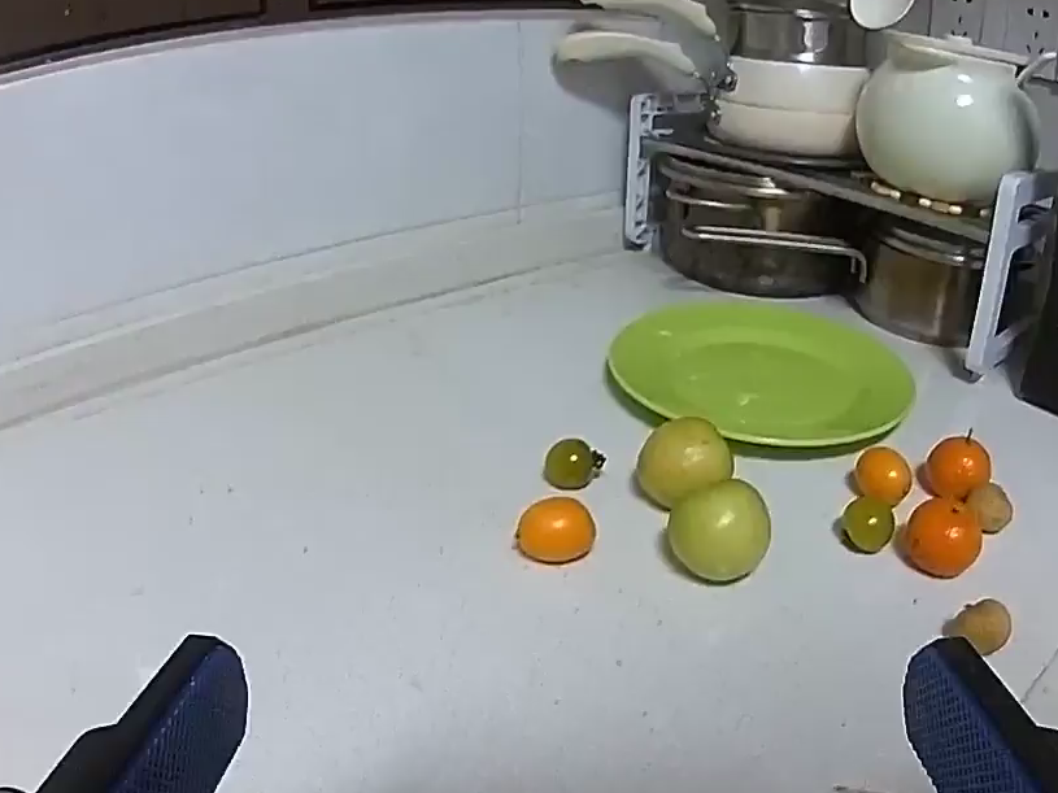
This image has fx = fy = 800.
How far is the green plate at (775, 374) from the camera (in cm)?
58.0
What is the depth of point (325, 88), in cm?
59.0
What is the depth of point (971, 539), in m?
0.375
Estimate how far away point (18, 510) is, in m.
0.415
